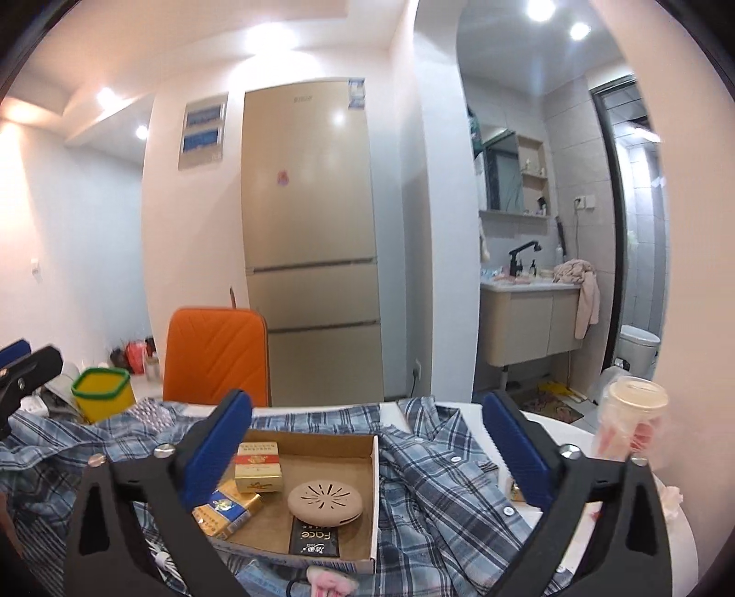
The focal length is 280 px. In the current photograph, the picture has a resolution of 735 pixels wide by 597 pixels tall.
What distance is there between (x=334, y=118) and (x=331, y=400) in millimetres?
1183

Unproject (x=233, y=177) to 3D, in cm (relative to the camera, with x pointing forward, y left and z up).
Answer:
(137.6, 78.0, 77.0)

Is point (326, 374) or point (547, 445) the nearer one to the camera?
point (547, 445)

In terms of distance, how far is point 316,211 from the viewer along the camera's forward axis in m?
1.014

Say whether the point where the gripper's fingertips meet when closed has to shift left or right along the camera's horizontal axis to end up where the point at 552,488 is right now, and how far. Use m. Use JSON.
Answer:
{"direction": "right", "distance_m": 0.049}

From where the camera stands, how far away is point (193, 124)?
125.2 centimetres

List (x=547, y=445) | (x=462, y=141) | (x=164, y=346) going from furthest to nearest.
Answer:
(x=164, y=346), (x=462, y=141), (x=547, y=445)

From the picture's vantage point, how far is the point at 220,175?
4.467 feet

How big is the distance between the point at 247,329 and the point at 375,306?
0.646 m

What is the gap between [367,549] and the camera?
8.04 inches

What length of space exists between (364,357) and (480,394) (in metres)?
1.053

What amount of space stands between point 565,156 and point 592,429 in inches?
72.74

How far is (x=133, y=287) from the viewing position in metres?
2.405

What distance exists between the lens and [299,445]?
1.134ft

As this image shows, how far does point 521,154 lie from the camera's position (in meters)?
1.507

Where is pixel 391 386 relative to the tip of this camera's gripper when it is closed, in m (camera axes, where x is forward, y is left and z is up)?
(1.633, -0.154, -0.459)

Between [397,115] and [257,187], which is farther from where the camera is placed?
[397,115]

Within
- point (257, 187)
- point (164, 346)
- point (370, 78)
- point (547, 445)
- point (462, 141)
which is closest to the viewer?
point (547, 445)

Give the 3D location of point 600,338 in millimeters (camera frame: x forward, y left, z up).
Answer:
(1365, -1512, -186)

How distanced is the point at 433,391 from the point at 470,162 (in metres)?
1.108

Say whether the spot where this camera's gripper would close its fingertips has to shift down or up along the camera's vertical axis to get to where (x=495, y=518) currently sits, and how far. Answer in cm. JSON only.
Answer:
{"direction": "down", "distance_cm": 17.0}

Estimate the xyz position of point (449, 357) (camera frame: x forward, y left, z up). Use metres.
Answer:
(1.285, -0.390, -0.224)

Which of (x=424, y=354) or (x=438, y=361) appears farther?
(x=424, y=354)

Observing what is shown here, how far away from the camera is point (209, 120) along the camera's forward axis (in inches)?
49.73

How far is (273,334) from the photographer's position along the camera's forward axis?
1086 millimetres

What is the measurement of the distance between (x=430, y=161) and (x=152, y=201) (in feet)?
5.487

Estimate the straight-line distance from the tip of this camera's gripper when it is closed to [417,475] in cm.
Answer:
21.5
